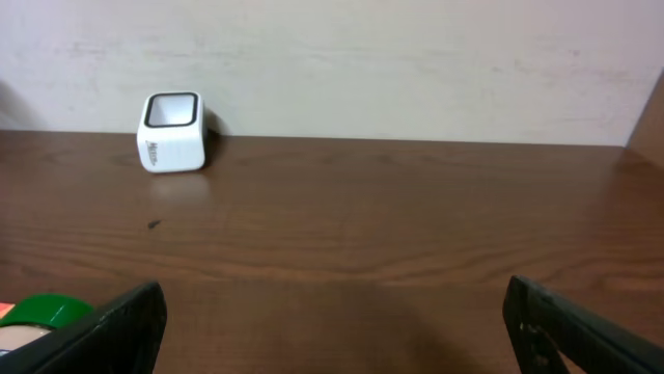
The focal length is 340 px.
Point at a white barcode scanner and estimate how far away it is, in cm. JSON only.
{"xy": [171, 134], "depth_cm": 46.6}
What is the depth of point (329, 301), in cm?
29.8
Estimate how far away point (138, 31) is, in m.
0.529
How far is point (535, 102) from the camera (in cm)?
57.4
